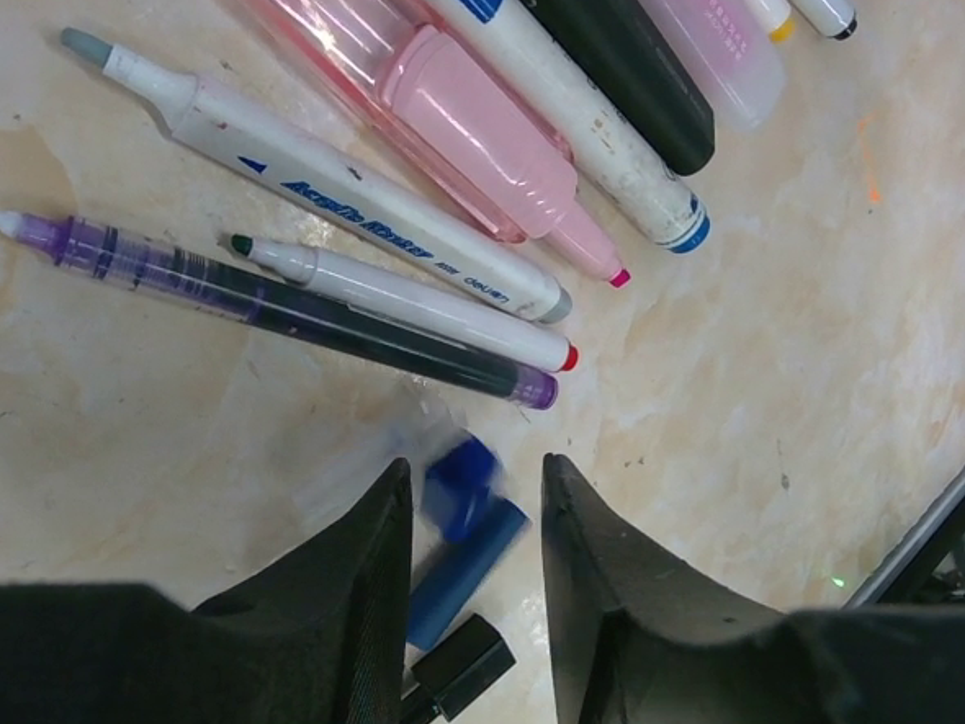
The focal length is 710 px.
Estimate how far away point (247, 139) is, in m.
0.123
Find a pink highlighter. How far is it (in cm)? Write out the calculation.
Location: (391, 62)
Opposite edges: (407, 158), (487, 74)
Size in pixels = √((487 − 407)² + (158 − 74)²) = 116 px
Physical size ≈ 2.3 cm
Distance = focal length × physical size / size in pixels = 710 × 2.3 / 116 = 14.1 cm
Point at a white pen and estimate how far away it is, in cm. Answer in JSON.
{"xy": [319, 270], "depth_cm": 13.8}
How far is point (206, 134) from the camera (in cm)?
12.3
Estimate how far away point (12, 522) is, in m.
0.126
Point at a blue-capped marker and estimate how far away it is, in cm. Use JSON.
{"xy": [493, 22], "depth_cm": 13.9}
